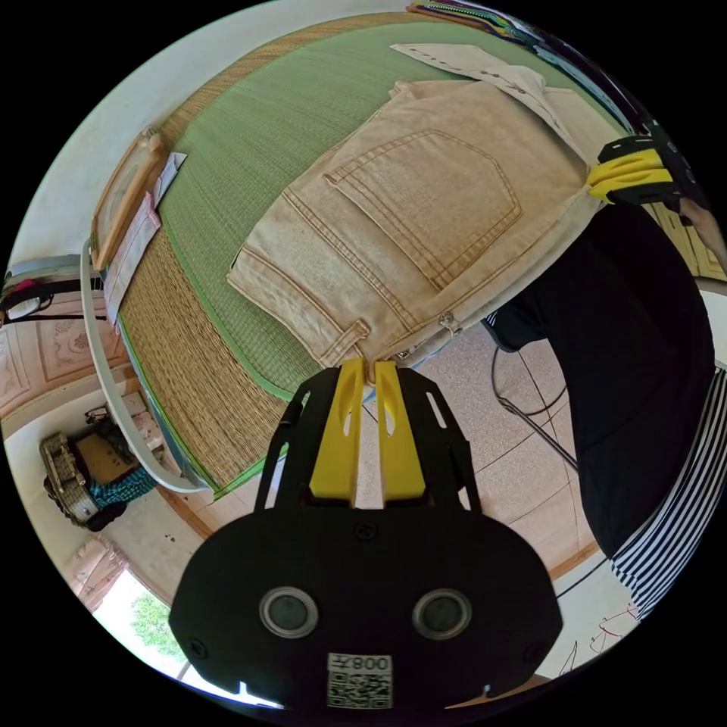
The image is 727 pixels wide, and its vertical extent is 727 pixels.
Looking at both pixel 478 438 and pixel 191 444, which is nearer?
pixel 191 444

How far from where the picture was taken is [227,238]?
0.233 metres

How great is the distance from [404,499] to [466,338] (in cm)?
89.6

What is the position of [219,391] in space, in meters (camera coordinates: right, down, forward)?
(-0.241, 0.033, 0.294)

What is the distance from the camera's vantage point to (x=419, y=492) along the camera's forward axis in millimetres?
62

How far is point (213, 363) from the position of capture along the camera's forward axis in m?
0.284

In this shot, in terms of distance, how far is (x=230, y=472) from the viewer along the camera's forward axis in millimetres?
328

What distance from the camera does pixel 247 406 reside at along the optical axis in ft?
0.951

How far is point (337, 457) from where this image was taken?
7.2 cm

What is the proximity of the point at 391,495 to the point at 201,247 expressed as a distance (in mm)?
402

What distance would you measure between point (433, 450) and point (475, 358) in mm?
904

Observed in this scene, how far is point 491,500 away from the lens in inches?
39.95

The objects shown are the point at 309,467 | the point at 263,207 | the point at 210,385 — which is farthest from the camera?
the point at 210,385

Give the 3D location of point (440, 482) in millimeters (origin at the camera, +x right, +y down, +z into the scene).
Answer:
(24, 37, 63)

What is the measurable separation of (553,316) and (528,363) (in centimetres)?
76.8

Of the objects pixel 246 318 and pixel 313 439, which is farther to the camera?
pixel 246 318

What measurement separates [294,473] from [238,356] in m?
0.267

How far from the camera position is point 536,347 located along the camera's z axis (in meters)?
0.785

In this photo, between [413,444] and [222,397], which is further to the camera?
[222,397]

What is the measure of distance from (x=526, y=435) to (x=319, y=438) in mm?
1224

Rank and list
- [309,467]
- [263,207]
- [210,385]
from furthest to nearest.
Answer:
[210,385], [263,207], [309,467]

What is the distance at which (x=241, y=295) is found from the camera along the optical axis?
24.4cm

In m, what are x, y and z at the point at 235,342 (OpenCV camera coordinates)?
(-0.189, -0.040, 0.267)
